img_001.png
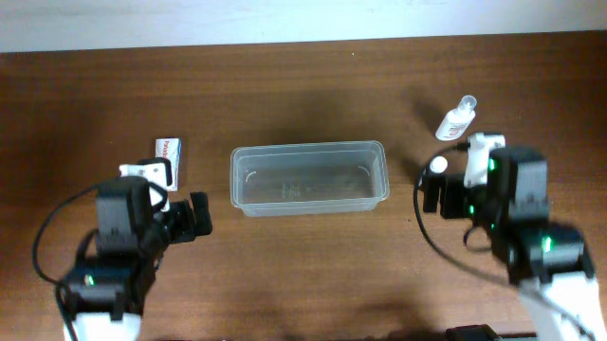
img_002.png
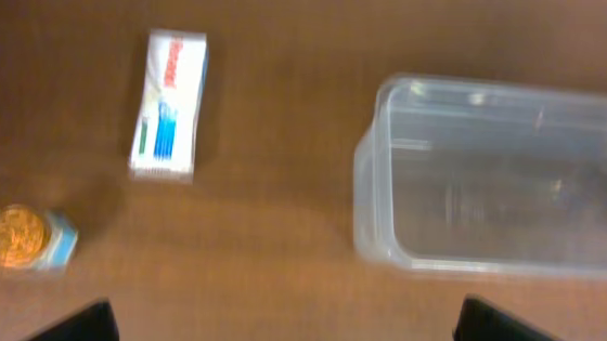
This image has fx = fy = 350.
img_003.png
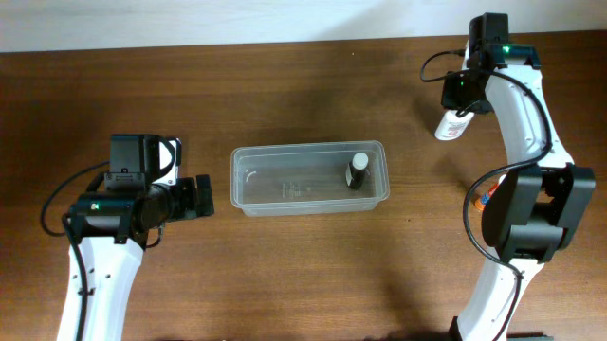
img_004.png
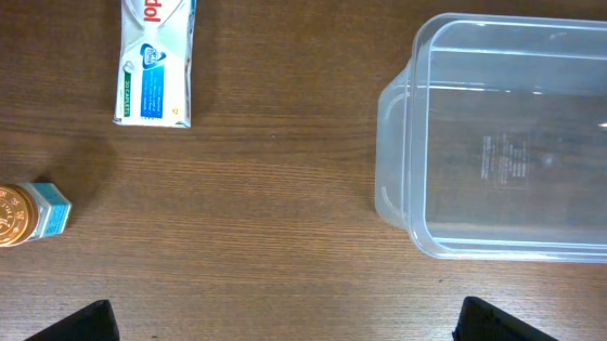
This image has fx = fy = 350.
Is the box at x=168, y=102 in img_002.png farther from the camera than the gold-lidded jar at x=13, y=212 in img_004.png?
Yes
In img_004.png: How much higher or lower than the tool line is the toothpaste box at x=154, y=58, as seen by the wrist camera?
Up: 2.0 inches
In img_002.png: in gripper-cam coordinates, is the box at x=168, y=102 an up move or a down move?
Up
